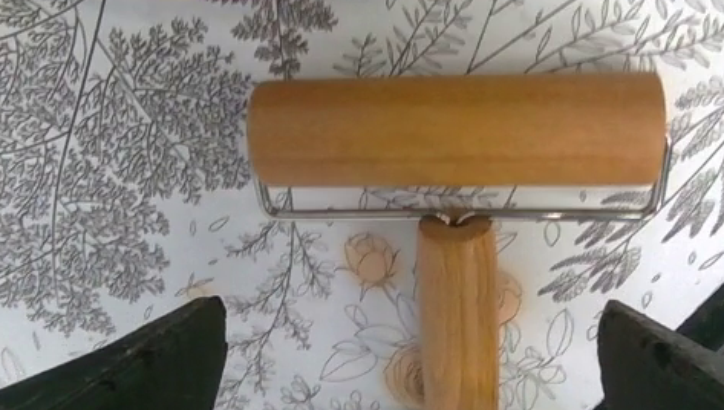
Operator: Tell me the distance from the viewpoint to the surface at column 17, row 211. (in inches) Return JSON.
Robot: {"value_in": 9}
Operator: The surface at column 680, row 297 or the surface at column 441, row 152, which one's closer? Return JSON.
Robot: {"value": "surface at column 441, row 152"}
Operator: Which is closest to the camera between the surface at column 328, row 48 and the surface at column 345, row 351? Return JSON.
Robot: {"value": "surface at column 328, row 48"}
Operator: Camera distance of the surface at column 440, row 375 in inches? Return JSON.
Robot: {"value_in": 8}
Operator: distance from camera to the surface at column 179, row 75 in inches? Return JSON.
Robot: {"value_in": 8}
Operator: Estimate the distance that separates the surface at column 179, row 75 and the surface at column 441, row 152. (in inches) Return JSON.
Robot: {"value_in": 3}
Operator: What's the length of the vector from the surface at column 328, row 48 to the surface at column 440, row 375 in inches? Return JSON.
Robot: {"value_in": 4}
